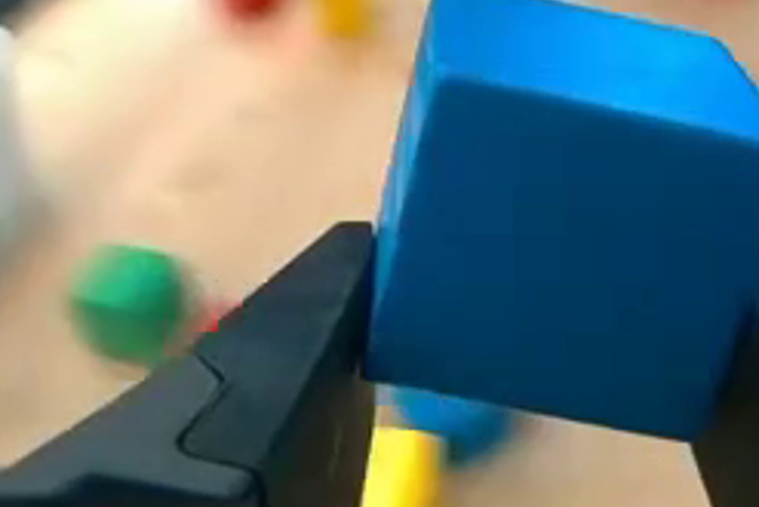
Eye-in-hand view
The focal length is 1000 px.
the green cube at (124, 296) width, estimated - 3.9 cm
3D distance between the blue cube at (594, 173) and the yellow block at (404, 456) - 22.3 cm
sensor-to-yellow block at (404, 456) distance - 28.2 cm
